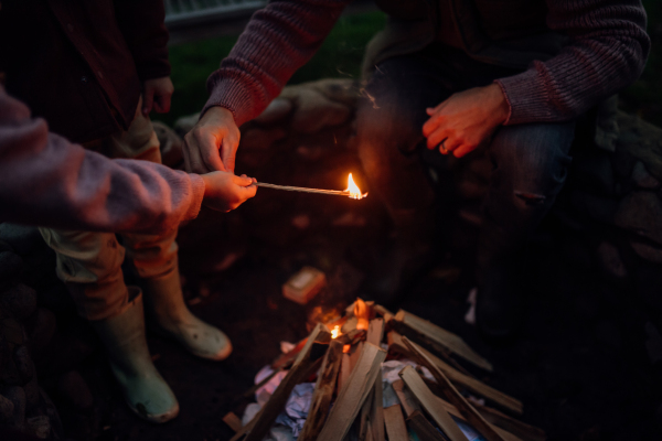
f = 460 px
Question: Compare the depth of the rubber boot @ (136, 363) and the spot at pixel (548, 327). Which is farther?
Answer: spot at pixel (548, 327)

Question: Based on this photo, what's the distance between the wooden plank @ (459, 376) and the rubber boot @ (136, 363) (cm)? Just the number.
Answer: 60.0

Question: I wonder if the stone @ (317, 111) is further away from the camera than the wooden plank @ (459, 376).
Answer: Yes

